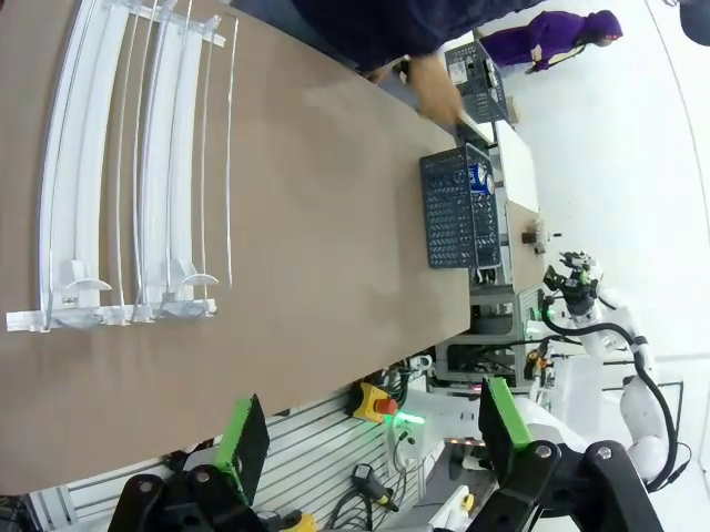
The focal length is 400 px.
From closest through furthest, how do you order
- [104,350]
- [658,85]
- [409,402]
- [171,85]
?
[104,350] → [171,85] → [409,402] → [658,85]

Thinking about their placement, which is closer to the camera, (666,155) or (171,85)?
(171,85)

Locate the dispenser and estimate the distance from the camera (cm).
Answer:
(122, 187), 36.2 cm

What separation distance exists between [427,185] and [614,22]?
2.200 meters

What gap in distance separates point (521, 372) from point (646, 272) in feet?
7.142

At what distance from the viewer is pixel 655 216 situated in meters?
3.352

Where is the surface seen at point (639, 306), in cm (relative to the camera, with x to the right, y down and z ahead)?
(290.7, 21.4, 353.4)

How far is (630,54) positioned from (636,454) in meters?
4.565

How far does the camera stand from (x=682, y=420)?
3.237 meters

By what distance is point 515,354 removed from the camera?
263.5 centimetres

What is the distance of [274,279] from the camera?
21.57 inches

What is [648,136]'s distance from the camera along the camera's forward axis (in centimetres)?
326.9

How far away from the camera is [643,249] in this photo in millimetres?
3458

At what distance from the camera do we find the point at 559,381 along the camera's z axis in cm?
241.1

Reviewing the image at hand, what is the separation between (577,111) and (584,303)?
3808 mm

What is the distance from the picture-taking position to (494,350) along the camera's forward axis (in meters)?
2.895

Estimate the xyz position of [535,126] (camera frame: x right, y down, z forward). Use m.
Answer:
(1.916, -1.778, 3.958)

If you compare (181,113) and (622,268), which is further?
(622,268)
